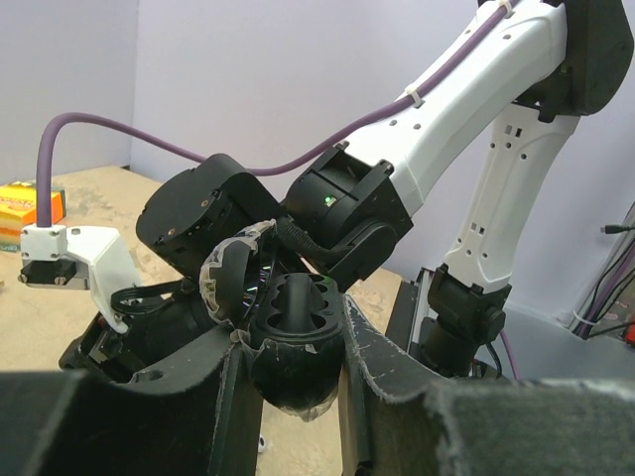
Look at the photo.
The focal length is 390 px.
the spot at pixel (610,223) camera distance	65.6 centimeters
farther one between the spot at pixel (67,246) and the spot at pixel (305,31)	the spot at pixel (305,31)
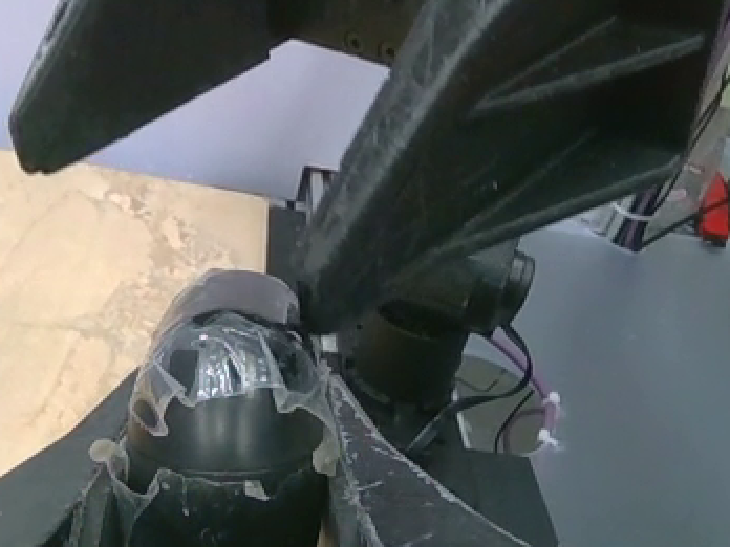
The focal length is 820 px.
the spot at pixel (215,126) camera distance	72.6 centimeters
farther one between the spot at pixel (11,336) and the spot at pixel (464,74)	the spot at pixel (11,336)
